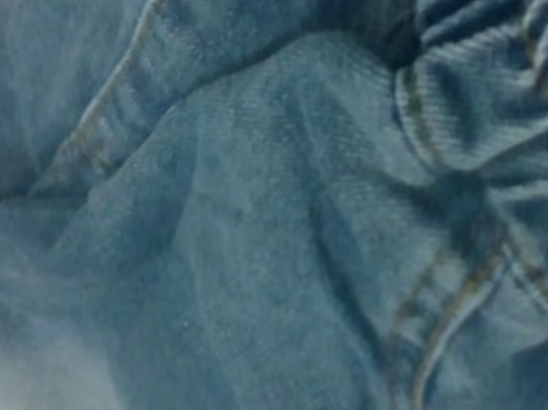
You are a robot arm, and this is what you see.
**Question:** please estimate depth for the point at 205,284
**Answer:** ~234mm.

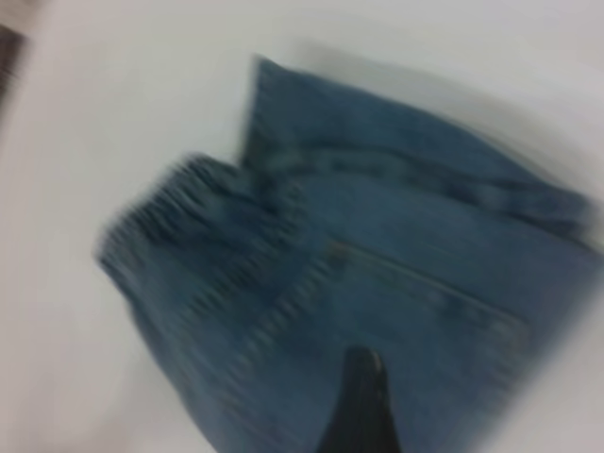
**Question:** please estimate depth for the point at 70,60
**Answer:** ~673mm.

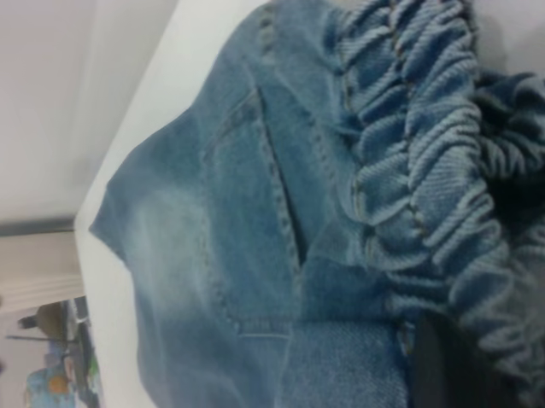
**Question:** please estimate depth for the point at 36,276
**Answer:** ~1007mm.

